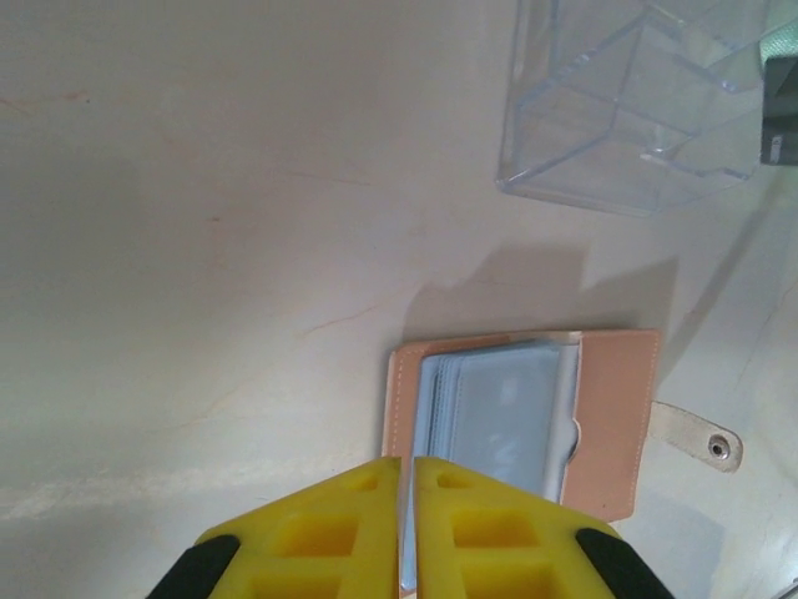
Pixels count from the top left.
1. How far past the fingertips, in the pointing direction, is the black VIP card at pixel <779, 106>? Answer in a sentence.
Counting only the direction the gripper points, the black VIP card at pixel <779, 106> is ahead of the jaw tips by 245 mm.
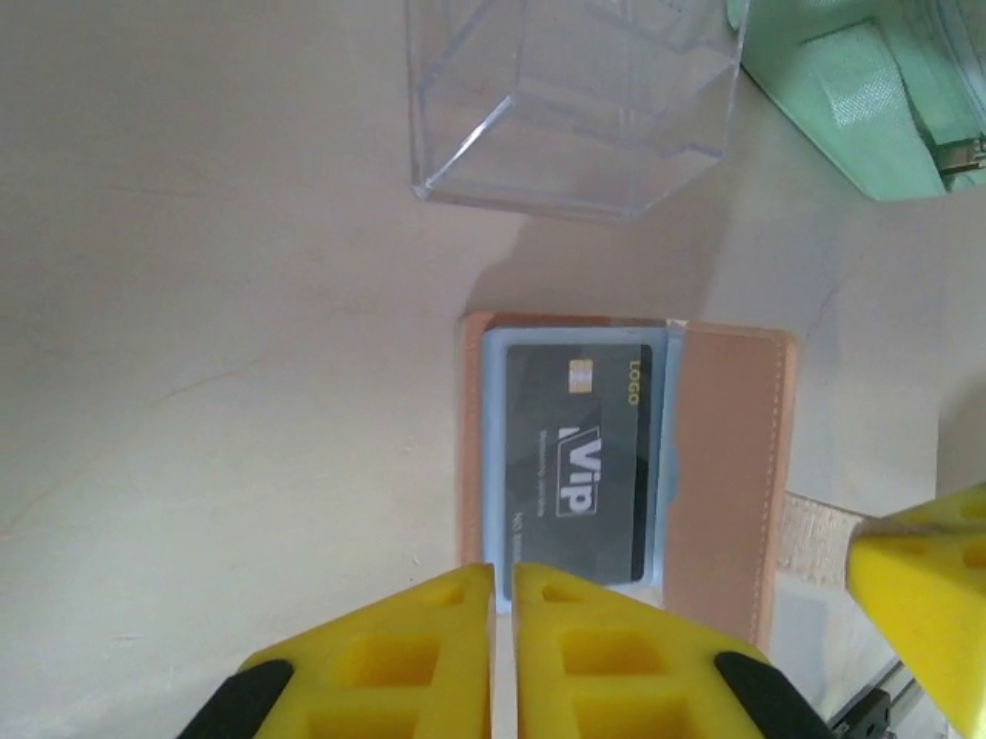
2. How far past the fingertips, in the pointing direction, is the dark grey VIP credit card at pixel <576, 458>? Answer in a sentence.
Counting only the direction the gripper points, the dark grey VIP credit card at pixel <576, 458> is ahead of the jaw tips by 90 mm.
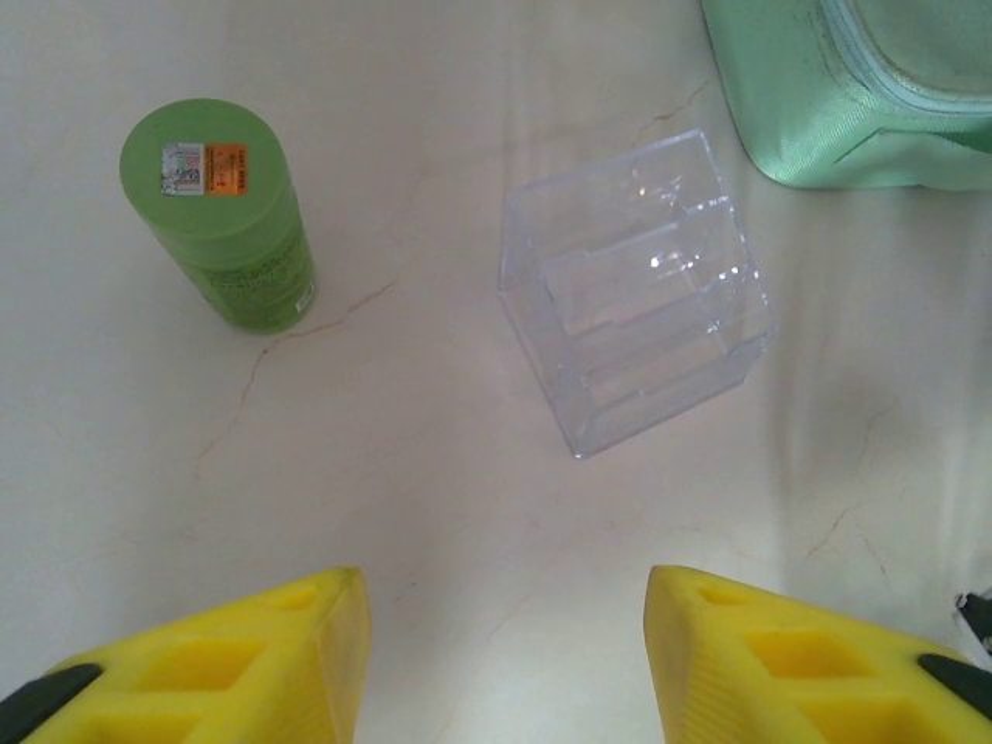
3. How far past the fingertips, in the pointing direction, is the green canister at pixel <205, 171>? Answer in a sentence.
Counting only the direction the gripper points, the green canister at pixel <205, 171> is ahead of the jaw tips by 128 mm.
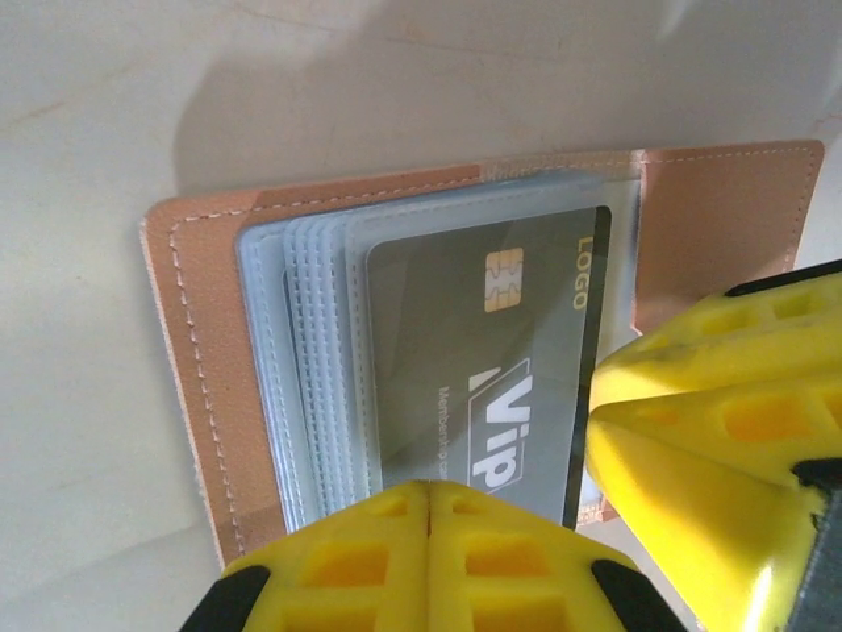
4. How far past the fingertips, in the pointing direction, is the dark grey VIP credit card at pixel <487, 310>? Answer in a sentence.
Counting only the direction the gripper points, the dark grey VIP credit card at pixel <487, 310> is ahead of the jaw tips by 15 mm.
